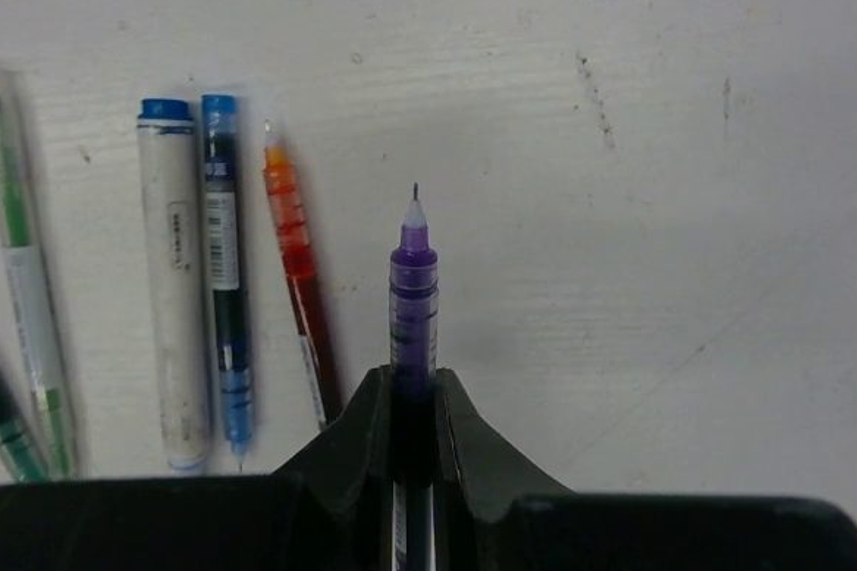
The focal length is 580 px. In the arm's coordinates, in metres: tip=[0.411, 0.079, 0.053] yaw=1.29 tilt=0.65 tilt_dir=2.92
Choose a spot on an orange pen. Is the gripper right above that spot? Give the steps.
Orange pen: pixel (281, 179)
Going straight down, the gripper lands at: (419, 315)
Offset right in the picture ≈ -0.040 m
Offset up in the picture ≈ 0.042 m
Picture right, in the arm's axes = (cos(yaw), sin(yaw)) = (cos(1.29), sin(1.29)) = (0.277, 0.961)
Picture up, in the arm's axes = (-sin(yaw), cos(yaw)) = (-0.961, 0.277)
Move = offset right × picture right + offset up × picture up = -0.040 × (0.277, 0.961) + 0.042 × (-0.961, 0.277) = (-0.051, -0.027) m
New position = tip + move = (0.411, 0.079) + (-0.051, -0.027) = (0.360, 0.052) m
Length of the move = √((-0.051)² + (-0.027)²) = 0.058 m
Lined up (within 0.02 m)? 0.058 ≥ 0.02, so no
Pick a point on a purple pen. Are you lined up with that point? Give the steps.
Purple pen: pixel (414, 282)
Going straight down, the gripper lands at: (419, 315)
Offset right in the picture ≈ 0.002 m
Offset up in the picture ≈ 0.022 m
Picture right, in the arm's axes = (cos(yaw), sin(yaw)) = (cos(1.29), sin(1.29)) = (0.277, 0.961)
Picture up, in the arm's axes = (-sin(yaw), cos(yaw)) = (-0.961, 0.277)
Move = offset right × picture right + offset up × picture up = 0.002 × (0.277, 0.961) + 0.022 × (-0.961, 0.277) = (-0.021, 0.008) m
New position = tip + move = (0.411, 0.079) + (-0.021, 0.008) = (0.390, 0.087) m
Length of the move = √((-0.021)² + 0.008²) = 0.022 m
Lined up (within 0.02 m)? 0.022 ≥ 0.02, so no
